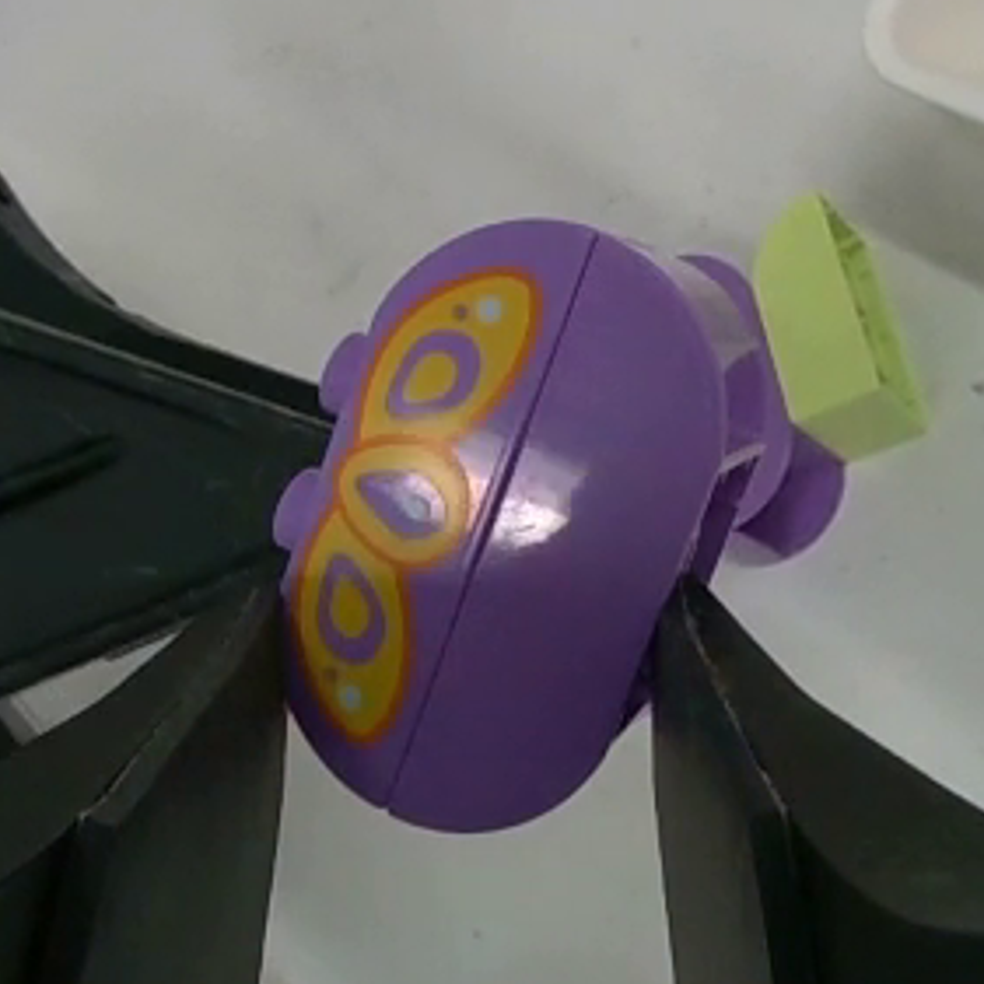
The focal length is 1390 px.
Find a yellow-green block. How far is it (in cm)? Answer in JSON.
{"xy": [831, 323], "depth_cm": 27.4}
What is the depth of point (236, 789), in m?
0.12
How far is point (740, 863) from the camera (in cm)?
9.3
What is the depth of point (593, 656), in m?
0.14
